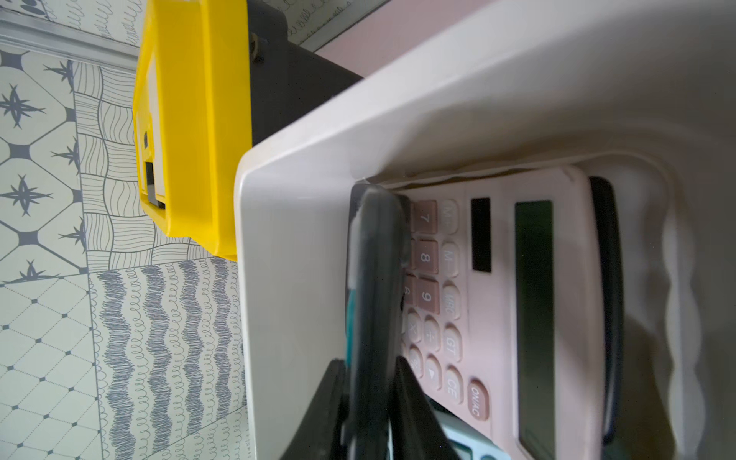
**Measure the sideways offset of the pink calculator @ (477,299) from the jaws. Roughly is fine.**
5 centimetres right.

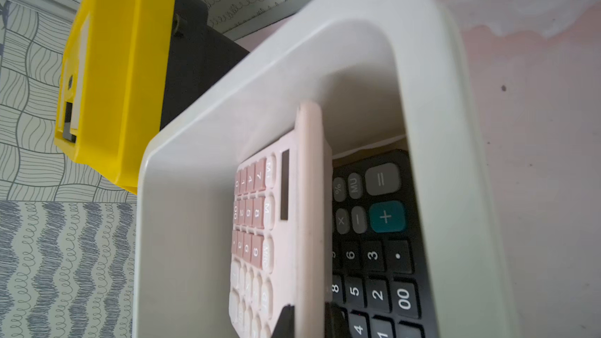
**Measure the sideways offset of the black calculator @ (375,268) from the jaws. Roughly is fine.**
4 centimetres right.

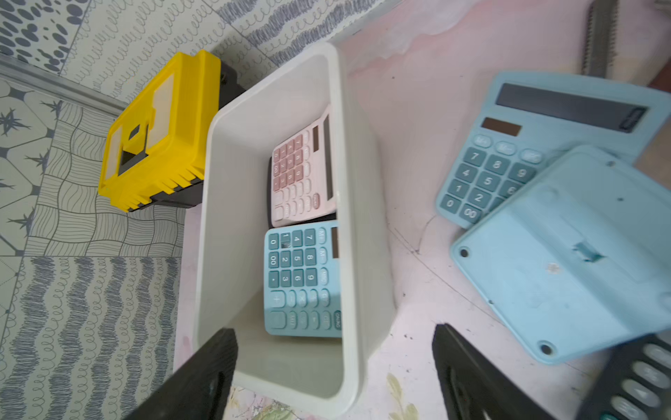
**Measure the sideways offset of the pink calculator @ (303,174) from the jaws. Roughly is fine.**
4 centimetres left.

